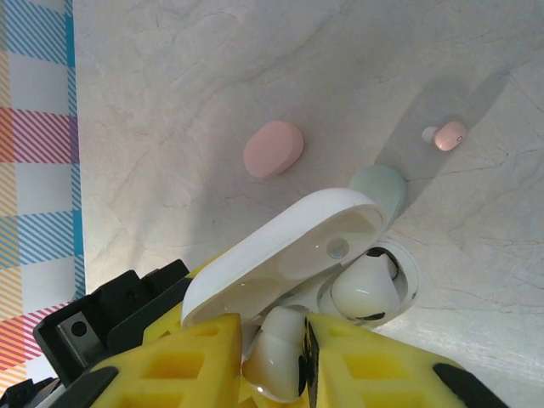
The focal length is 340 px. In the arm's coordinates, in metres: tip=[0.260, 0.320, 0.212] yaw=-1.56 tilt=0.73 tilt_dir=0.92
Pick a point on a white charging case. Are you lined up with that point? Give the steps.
White charging case: pixel (327, 229)
Going straight down, the gripper lands at: (273, 331)
Gap right in the image: about 0.018 m
Gap up in the image: about 0.030 m
Image right, in the arm's axes = (cos(yaw), sin(yaw)) = (cos(-1.56), sin(-1.56)) = (0.011, -1.000)
Image up, in the arm's axes = (-sin(yaw), cos(yaw)) = (1.000, 0.011)
Move = gap right * image right + gap up * image up = 0.018 * (0.011, -1.000) + 0.030 * (1.000, 0.011) = (0.030, -0.018) m
Goal = tip + move = (0.260, 0.320) + (0.030, -0.018) = (0.290, 0.302) m
Distance to move = sqrt(0.030^2 + (-0.018)^2) = 0.035 m
Lined up (within 0.02 m)? 0.035 >= 0.02, so no
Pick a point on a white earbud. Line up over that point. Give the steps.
White earbud: pixel (273, 365)
Going straight down, the gripper lands at: (273, 331)
Gap right in the image: about 0.004 m
Gap up in the image: about -0.007 m
Image right, in the arm's axes = (cos(yaw), sin(yaw)) = (cos(-1.56), sin(-1.56)) = (0.011, -1.000)
Image up, in the arm's axes = (-sin(yaw), cos(yaw)) = (1.000, 0.011)
Move = gap right * image right + gap up * image up = 0.004 * (0.011, -1.000) + (-0.007) * (1.000, 0.011) = (-0.007, -0.004) m
Goal = tip + move = (0.260, 0.320) + (-0.007, -0.004) = (0.253, 0.316) m
Distance to move = sqrt((-0.007)^2 + (-0.004)^2) = 0.008 m
Lined up already (within 0.02 m)? 0.008 < 0.02, so yes
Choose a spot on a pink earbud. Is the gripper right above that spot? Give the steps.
Pink earbud: pixel (446, 138)
Going straight down, the gripper lands at: (273, 331)
Gap right in the image: about 0.017 m
Gap up in the image: about 0.074 m
Image right, in the arm's axes = (cos(yaw), sin(yaw)) = (cos(-1.56), sin(-1.56)) = (0.011, -1.000)
Image up, in the arm's axes = (-sin(yaw), cos(yaw)) = (1.000, 0.011)
Move = gap right * image right + gap up * image up = 0.017 * (0.011, -1.000) + 0.074 * (1.000, 0.011) = (0.074, -0.016) m
Goal = tip + move = (0.260, 0.320) + (0.074, -0.016) = (0.334, 0.304) m
Distance to move = sqrt(0.074^2 + (-0.016)^2) = 0.076 m
Lined up (within 0.02 m)? 0.076 >= 0.02, so no
